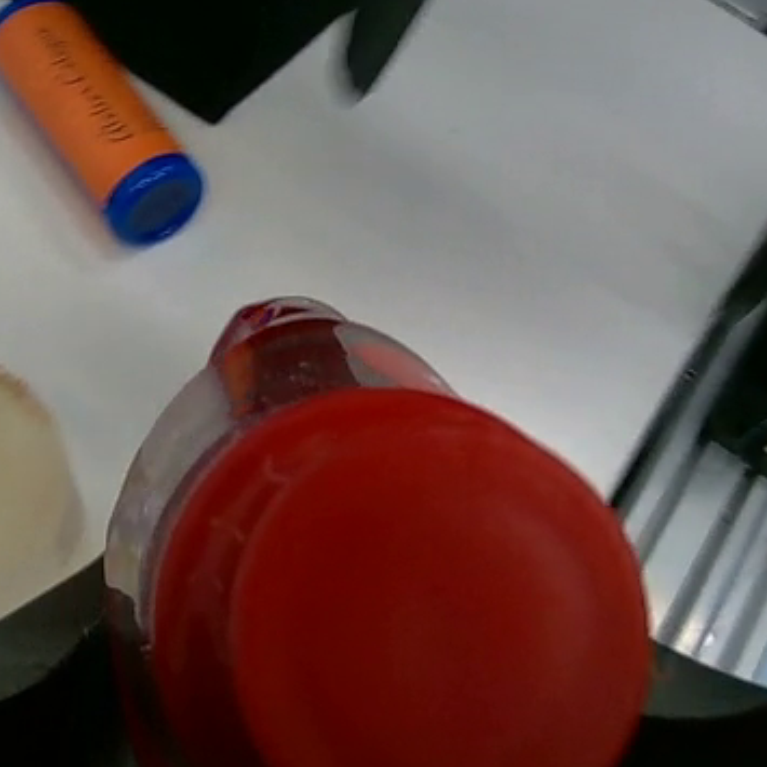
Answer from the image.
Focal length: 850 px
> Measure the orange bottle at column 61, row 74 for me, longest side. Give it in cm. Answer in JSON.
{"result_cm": 14.6}
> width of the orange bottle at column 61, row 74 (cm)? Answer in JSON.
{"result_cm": 5.0}
